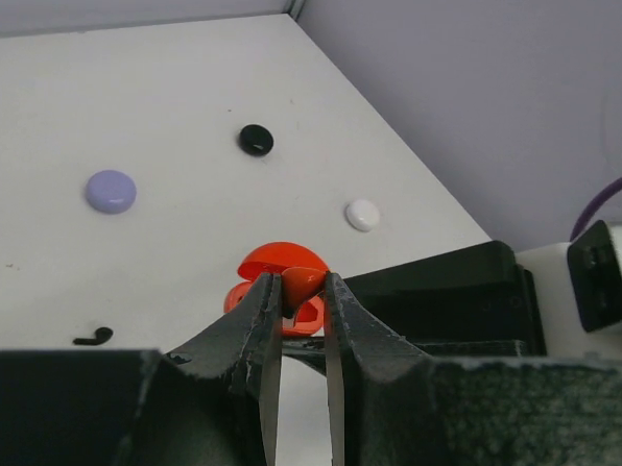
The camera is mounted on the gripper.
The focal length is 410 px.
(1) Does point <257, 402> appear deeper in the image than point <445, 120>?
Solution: No
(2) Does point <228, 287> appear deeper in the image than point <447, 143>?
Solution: No
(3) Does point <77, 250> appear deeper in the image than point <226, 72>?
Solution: No
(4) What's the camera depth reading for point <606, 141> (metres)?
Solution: 0.578 meters
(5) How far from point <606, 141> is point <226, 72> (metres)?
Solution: 0.563 meters
